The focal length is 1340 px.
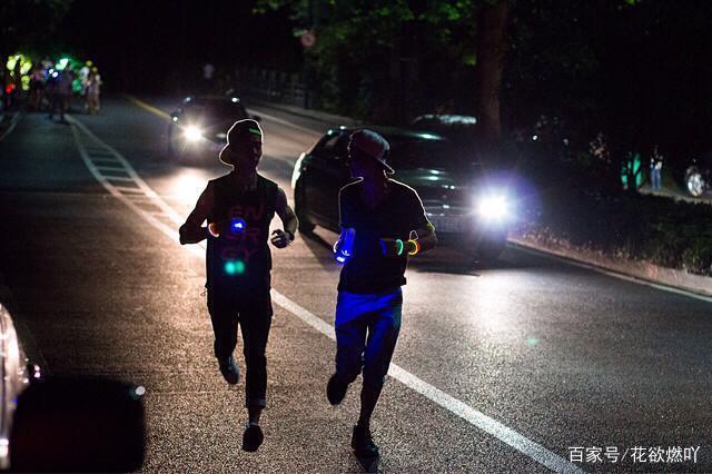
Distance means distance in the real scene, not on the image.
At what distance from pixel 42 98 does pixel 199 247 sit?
39.8 meters

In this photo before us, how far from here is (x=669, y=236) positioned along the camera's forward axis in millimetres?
16031

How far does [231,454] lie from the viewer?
6.99 meters

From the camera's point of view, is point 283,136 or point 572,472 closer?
point 572,472

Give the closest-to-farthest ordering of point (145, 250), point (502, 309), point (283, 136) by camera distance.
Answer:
point (502, 309)
point (145, 250)
point (283, 136)

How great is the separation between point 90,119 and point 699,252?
3637 centimetres

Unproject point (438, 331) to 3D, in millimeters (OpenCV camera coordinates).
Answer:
(702, 796, 11367)

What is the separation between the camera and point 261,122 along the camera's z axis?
166 ft

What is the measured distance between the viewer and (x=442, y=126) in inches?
1172

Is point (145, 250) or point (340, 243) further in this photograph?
point (145, 250)

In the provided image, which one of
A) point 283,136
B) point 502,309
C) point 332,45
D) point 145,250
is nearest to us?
point 502,309

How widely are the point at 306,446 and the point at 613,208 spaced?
1155 cm

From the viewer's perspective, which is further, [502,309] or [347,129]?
[347,129]

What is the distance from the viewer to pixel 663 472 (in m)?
6.85

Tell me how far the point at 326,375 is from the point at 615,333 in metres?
3.33

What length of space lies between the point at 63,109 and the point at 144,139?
7479 mm

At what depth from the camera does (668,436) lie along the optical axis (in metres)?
7.66

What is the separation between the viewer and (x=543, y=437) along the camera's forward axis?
298 inches

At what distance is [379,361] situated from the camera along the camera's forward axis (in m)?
7.10

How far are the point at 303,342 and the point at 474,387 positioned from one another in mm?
2020

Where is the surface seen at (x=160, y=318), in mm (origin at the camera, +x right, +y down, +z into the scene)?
(-1669, 699, 11477)

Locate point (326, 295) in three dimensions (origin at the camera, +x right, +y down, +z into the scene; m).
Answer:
(-0.29, 0.58, 13.38)

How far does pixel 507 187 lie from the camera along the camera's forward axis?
20109 millimetres
